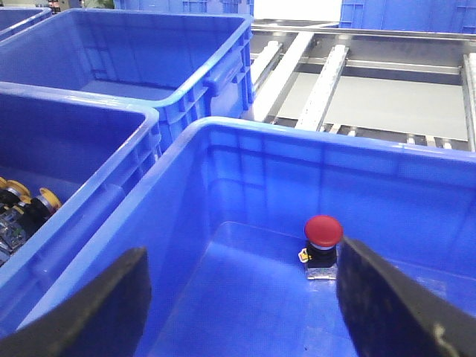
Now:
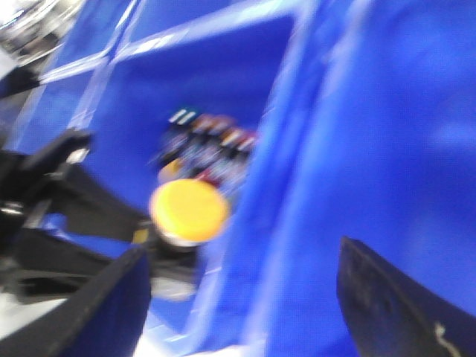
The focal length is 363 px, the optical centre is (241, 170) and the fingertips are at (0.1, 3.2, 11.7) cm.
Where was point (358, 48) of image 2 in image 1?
[175, 159]
